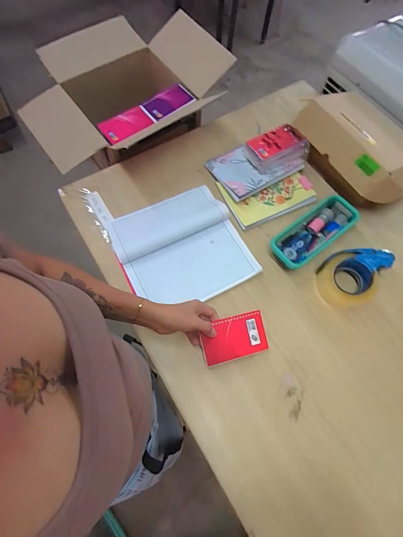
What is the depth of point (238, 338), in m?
0.57
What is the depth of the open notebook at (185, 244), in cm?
67.0
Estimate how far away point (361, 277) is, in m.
0.61
